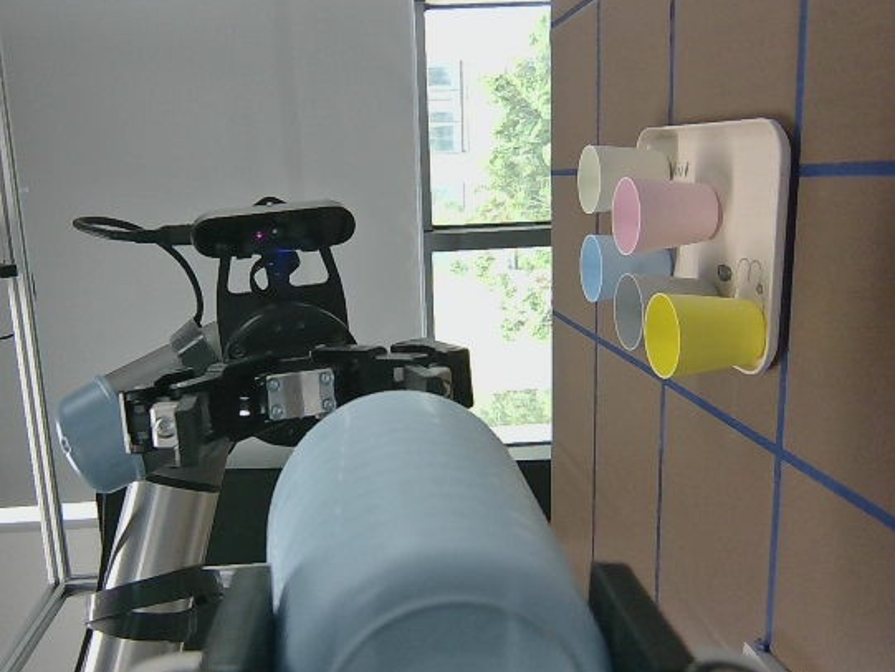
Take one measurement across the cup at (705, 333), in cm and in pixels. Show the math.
Actual size ≈ 6.5 cm
Edges: (705, 297), (705, 371)
Size in the image = 371 - 297 = 74 px
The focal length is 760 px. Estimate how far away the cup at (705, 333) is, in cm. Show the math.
Distance from the camera = focal length × actual size / size in the image = 760 × 6.5 / 74 = 66.8 cm
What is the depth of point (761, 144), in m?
0.650
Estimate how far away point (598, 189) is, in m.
0.830
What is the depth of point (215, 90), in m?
2.274
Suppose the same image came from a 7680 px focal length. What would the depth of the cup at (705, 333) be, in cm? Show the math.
Distance from the camera = focal length × actual size / size in the image = 7680 × 6.5 / 74 = 674.6 cm
